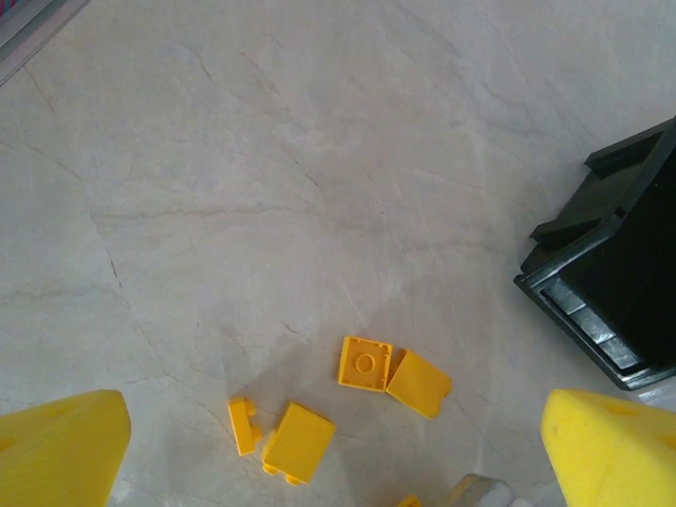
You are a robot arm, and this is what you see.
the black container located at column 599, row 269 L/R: right
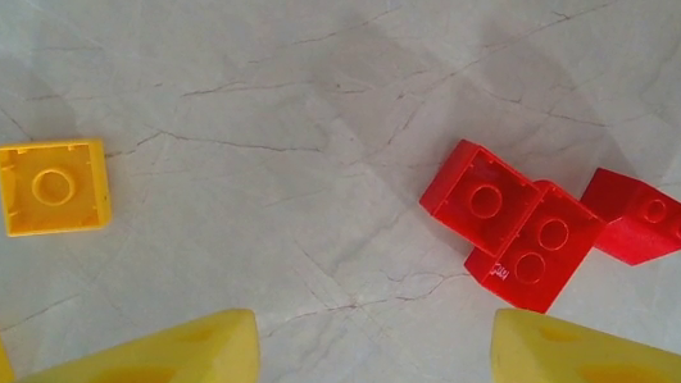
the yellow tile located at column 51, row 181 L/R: left
